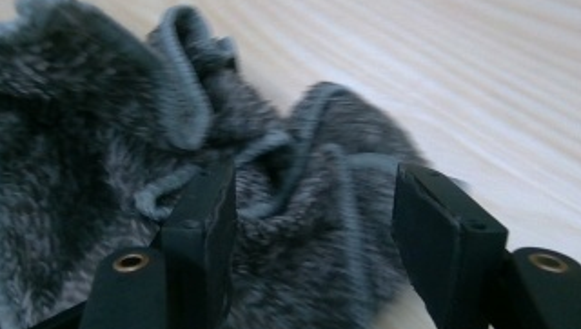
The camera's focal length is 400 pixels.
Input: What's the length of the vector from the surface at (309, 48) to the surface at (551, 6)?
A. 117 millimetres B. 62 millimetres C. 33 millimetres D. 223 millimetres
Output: A.
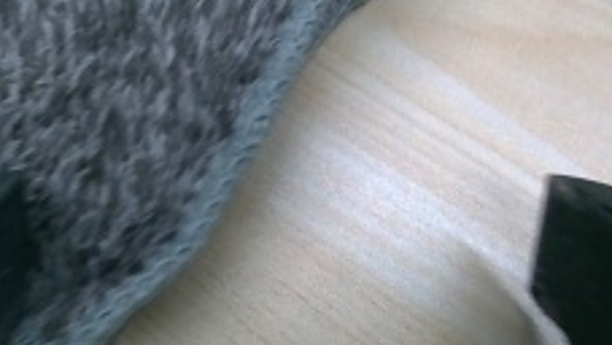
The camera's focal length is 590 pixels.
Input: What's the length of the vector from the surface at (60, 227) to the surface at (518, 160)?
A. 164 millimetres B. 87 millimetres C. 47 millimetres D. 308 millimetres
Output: B.
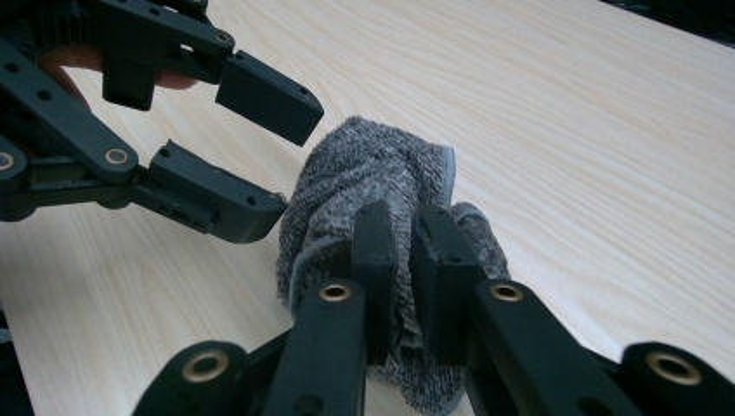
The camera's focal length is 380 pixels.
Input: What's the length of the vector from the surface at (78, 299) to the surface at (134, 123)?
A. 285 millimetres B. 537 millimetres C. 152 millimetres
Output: C.
